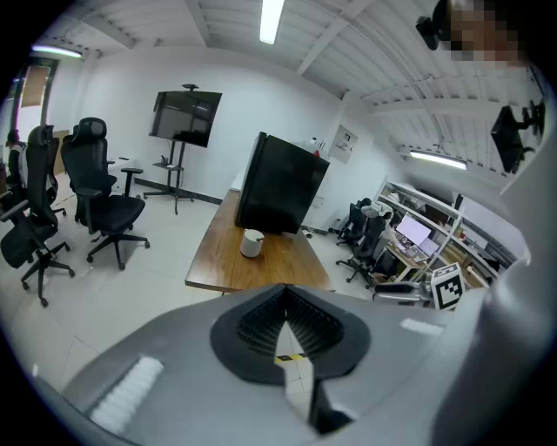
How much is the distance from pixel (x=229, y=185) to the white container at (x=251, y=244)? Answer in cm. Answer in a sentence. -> distance from pixel (x=229, y=185) to the white container at (x=251, y=244) is roughly 203.2 centimetres
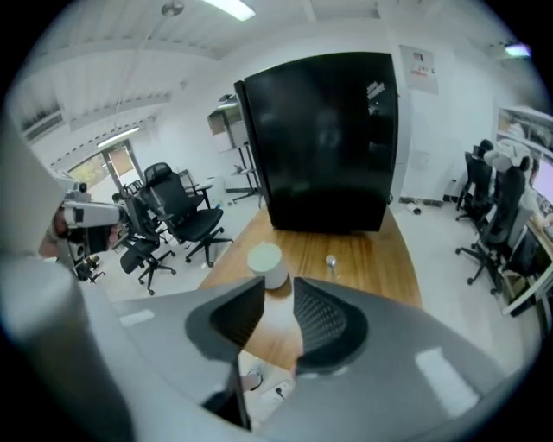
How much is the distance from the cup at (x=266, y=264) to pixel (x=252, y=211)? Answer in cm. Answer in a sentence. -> distance from the cup at (x=266, y=264) to pixel (x=252, y=211) is roughly 187.6 centimetres
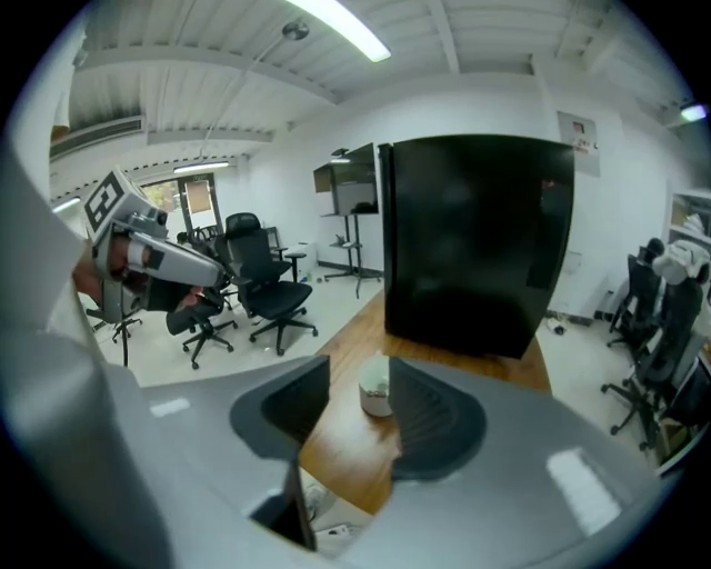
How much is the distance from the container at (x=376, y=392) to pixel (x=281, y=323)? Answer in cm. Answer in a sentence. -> distance from the container at (x=376, y=392) to pixel (x=281, y=323) is roughly 142.7 centimetres
